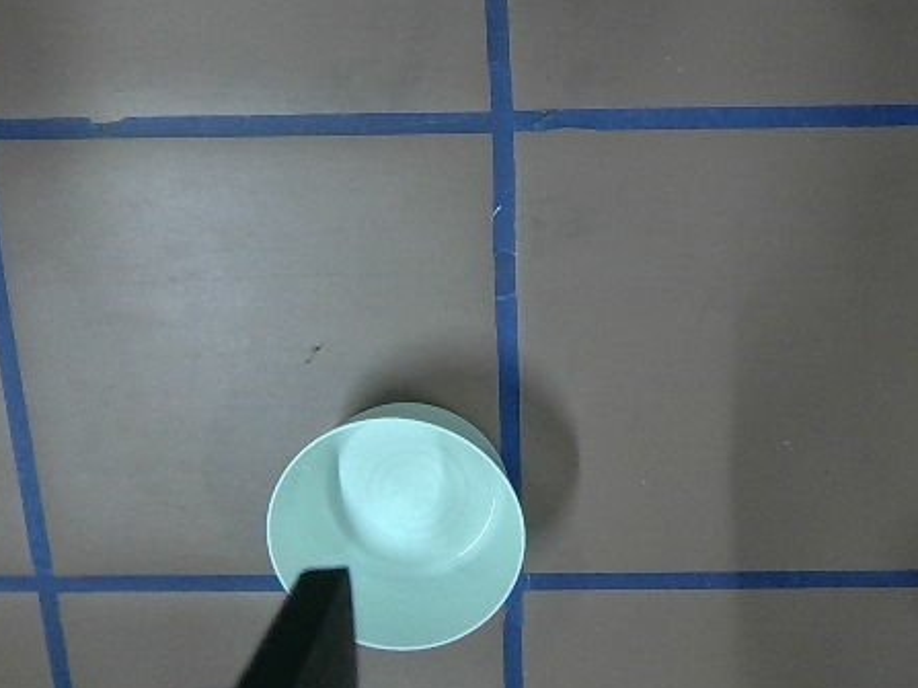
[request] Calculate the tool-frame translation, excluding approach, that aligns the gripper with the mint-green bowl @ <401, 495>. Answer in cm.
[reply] 10.0 centimeters left, 10.7 centimeters down.
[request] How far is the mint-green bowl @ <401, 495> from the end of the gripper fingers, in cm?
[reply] 35.2 centimeters.
